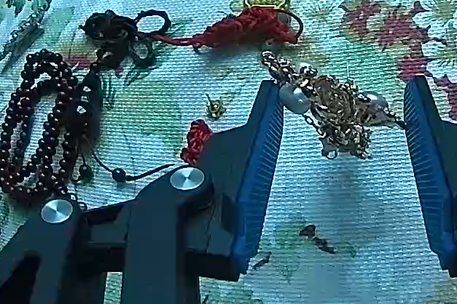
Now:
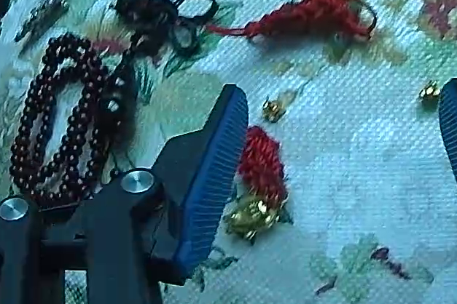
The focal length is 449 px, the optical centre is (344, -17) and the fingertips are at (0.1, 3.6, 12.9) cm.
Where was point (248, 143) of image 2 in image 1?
[190, 136]
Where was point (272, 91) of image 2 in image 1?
[214, 92]
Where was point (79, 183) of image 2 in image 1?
[52, 179]
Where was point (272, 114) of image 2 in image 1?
[214, 112]
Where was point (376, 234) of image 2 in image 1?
[303, 214]
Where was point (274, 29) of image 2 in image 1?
[216, 40]
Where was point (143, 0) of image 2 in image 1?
[107, 19]
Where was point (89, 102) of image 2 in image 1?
[61, 108]
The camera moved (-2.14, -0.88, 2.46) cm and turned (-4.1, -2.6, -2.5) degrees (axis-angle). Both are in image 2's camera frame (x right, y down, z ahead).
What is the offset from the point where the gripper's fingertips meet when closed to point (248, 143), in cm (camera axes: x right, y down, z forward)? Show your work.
In image 1: (190, 136)
Lens distortion: large, but it mostly cancels out here
With the camera's turn undone = (190, 136) rotated by (4.1, 2.6, 2.5) degrees = (210, 93)
Shift in y = 93 - 143 = -50 px
Pixels from centre = 93 - (-17) = 110 px
Depth = (focal length * move down - pixels from centre * move ahead) / shift = (449 * (-0.88) - 110 * 2.46) / (-50) = (-395.12 - 270.6) / (-50) = -665.72 / (-50) = 13.3 cm
Right of the camera: about -3.1 cm
Down from the camera: about 5.1 cm
Offset = (right, down, depth) - fingertips = (-3.1, 5.1, 13.3) - (0.1, 3.6, 12.9) = (-3.2, 1.5, 0.4) cm
Between the fingers? maybe
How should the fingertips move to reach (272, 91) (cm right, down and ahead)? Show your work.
In image 1: (214, 92)
Lens distortion: too large to triangulate
Depth by eye: about 16.1 cm
Right of the camera: about -2.7 cm
Down from the camera: about 4.0 cm
Offset = (right, down, depth) - fingertips = (-2.7, 4.0, 16.1) - (0.1, 3.6, 12.9) = (-2.8, 0.4, 3.2) cm
Between the fingers? no
